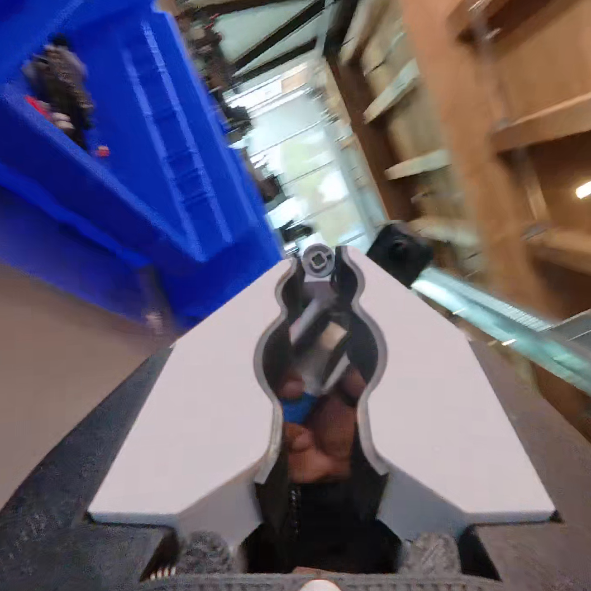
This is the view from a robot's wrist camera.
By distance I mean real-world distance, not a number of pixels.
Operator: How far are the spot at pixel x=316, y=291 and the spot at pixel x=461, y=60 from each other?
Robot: Just about 532.2 centimetres.
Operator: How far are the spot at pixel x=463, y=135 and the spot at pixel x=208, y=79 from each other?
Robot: Just about 278.9 centimetres.
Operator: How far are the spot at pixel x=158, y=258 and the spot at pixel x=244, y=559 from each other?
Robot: Just about 21.7 centimetres.
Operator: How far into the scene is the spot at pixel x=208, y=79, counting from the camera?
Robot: The depth is 490.9 centimetres.
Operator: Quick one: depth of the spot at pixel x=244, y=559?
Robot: I'd say 30.3 centimetres.
